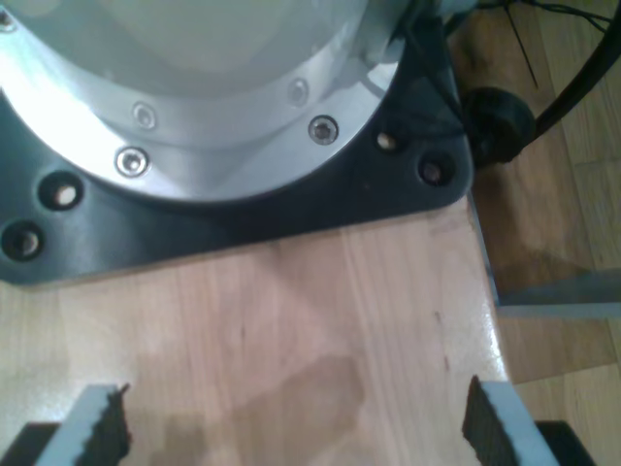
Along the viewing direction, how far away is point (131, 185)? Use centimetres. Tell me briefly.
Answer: 15.9 cm from the camera.
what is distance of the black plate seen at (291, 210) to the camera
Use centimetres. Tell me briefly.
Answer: Looks like 16.2 cm.
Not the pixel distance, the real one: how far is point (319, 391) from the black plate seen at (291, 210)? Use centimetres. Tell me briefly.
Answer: approx 5.7 cm
